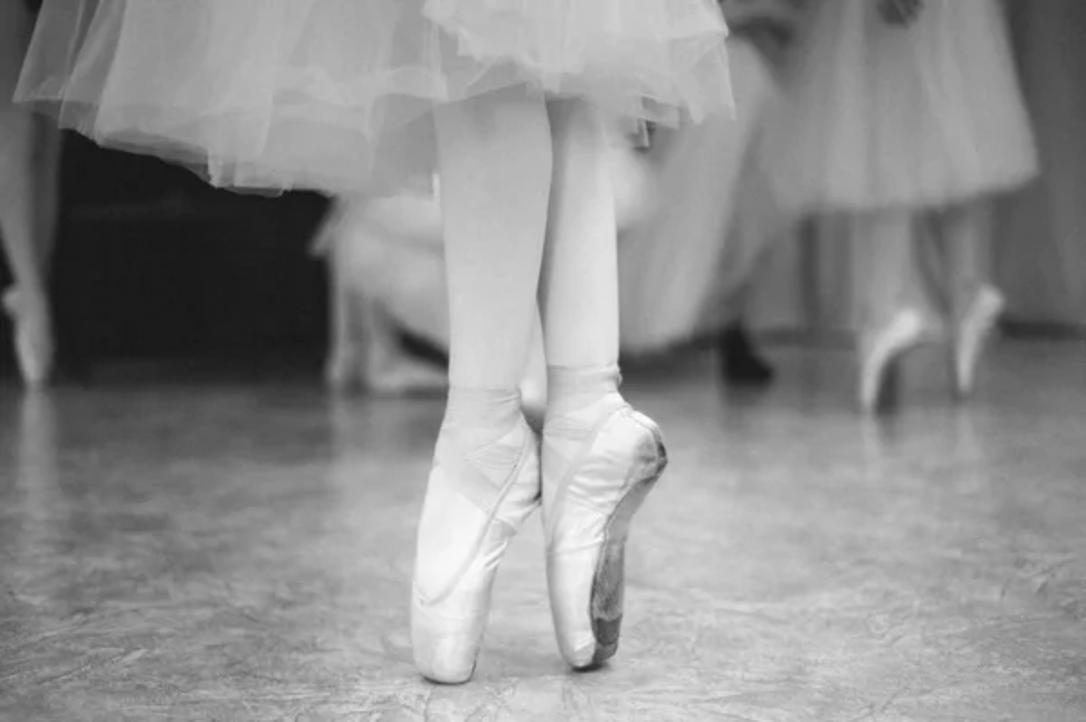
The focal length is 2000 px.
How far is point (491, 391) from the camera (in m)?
1.510
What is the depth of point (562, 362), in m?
1.544
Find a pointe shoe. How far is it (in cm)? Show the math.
Pixel: (467, 547)
Opposite edges: (429, 679), (522, 417)
Size in the image = √((522 − 429)² + (679 − 417)²) = 278 px
True size ≈ 21.0 cm
Distance = focal length × true size / size in the image = 2000 × 21.0 / 278 = 151.1 cm
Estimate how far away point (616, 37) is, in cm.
144.9
